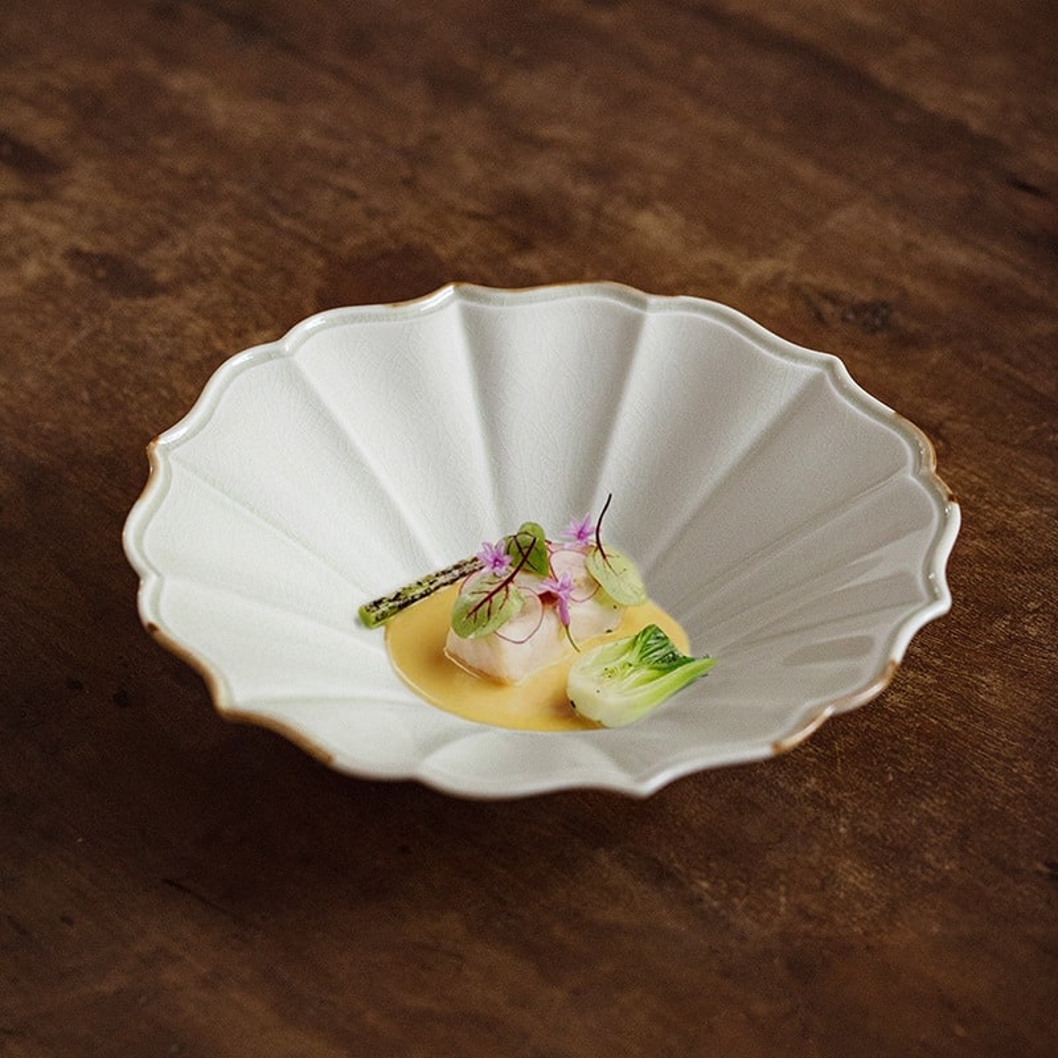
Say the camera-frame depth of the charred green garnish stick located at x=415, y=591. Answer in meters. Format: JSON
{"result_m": 0.676}
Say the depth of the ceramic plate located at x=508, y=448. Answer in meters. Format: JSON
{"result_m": 0.722}
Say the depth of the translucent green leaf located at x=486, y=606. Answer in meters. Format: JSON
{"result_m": 0.643}
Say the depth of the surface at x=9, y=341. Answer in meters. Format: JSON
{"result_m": 0.784}
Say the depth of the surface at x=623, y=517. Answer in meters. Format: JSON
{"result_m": 0.708}
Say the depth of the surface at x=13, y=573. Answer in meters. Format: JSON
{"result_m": 0.691}
